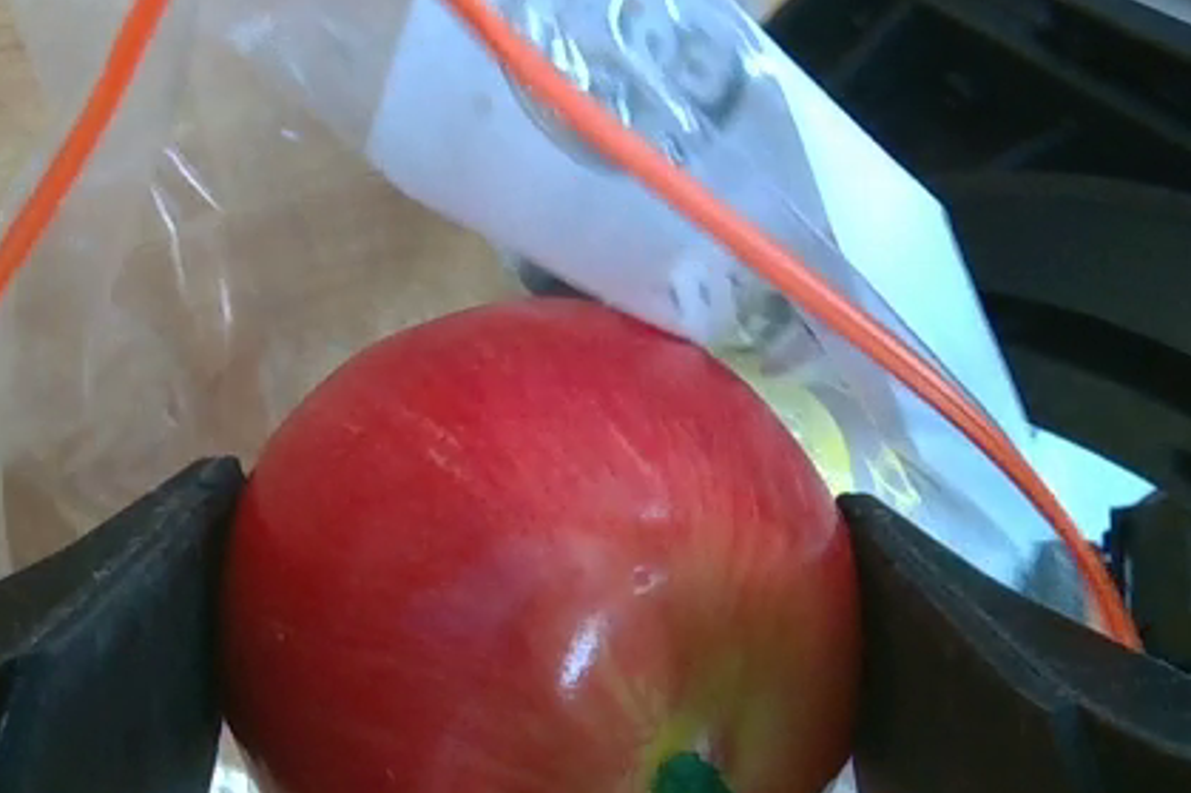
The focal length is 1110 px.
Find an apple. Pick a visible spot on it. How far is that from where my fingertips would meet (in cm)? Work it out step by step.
Where the fingertips would meet: at (543, 506), depth ≈ 14.9 cm
Apple: at (541, 606), depth ≈ 10.2 cm
Forward = object depth − fingertip depth = 10.2 − 14.9 = -4.7 cm
Right of the fingertips ≈ 0.0 cm
Down from the fingertips ≈ 0.3 cm
Distance = √(forward² + right² + down²) = √((-4.7)² + 0.0² + 0.3²) = 4.7 cm
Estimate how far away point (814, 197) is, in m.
0.119
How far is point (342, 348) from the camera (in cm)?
20.0
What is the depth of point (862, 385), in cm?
13.0
